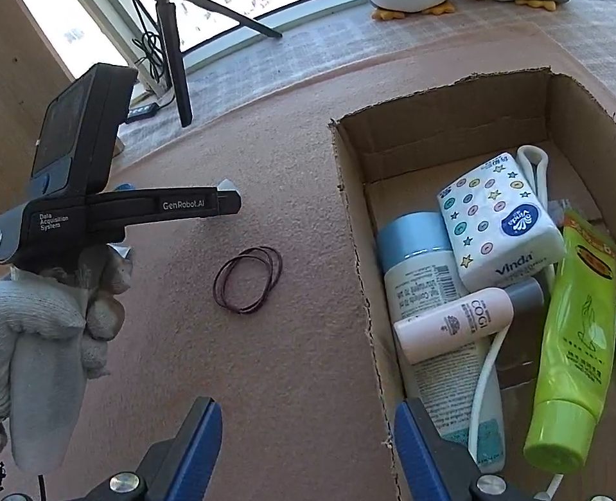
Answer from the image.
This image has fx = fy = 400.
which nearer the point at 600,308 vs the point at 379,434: The point at 600,308
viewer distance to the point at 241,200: 336 millimetres
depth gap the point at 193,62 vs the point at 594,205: 331 millimetres
